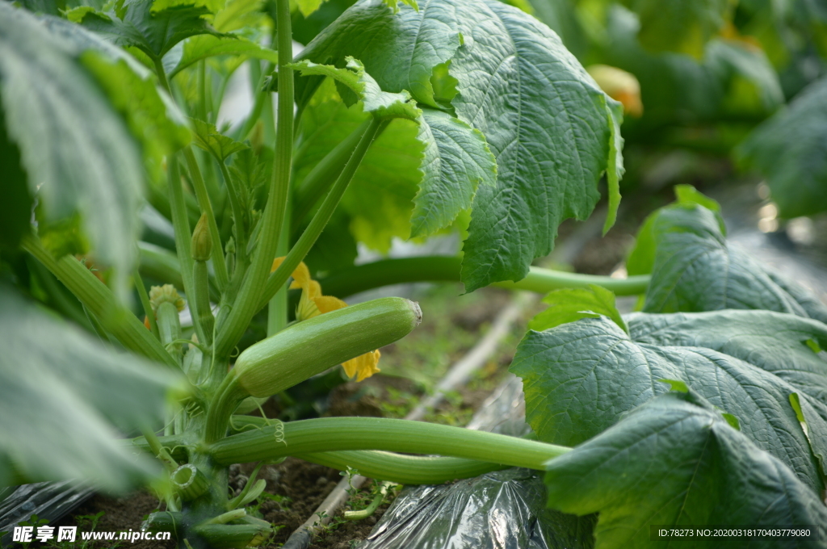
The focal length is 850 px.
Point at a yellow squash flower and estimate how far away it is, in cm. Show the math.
Pixel: (321, 307)
Edge pixels: (282, 257), (370, 376)
Span in the image = √((370 - 282)² + (376 - 257)²) = 148 px
True span ≈ 13.9 cm
Depth = focal length × true span / span in the image = 850 × 13.9 / 148 = 79.8 cm
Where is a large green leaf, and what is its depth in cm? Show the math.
Pixel: (439, 142)
Edge pixels: (308, 61), (471, 205)
Span in the image = √((471 - 308)² + (205 - 61)²) = 217 px
True span ≈ 16.7 cm
Depth = focal length × true span / span in the image = 850 × 16.7 / 217 = 65.4 cm
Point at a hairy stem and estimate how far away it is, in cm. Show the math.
Pixel: (381, 440)
Edge pixels: (215, 442), (567, 450)
Span in the image = √((567 - 215)² + (450 - 442)²) = 352 px
True span ≈ 29.4 cm
Depth = focal length × true span / span in the image = 850 × 29.4 / 352 = 71.0 cm
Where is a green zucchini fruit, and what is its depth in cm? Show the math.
Pixel: (323, 344)
Edge pixels: (236, 379), (417, 306)
Span in the image = √((417 - 236)² + (379 - 306)²) = 195 px
True span ≈ 16.2 cm
Depth = focal length × true span / span in the image = 850 × 16.2 / 195 = 70.6 cm
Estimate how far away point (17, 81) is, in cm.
45.9
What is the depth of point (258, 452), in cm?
72.2
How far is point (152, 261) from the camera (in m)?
0.912
